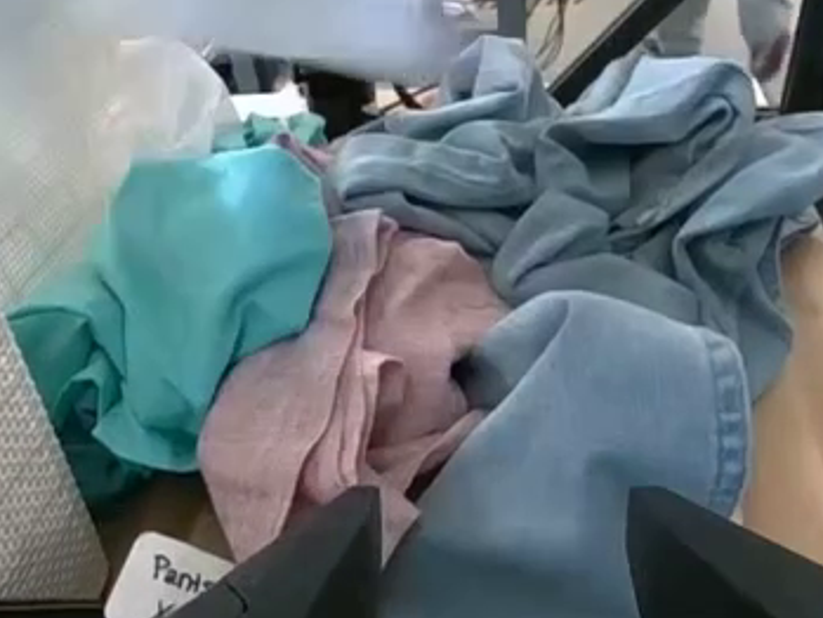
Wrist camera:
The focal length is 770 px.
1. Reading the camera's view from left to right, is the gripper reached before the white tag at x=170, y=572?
no
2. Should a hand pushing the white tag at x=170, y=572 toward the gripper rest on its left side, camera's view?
yes
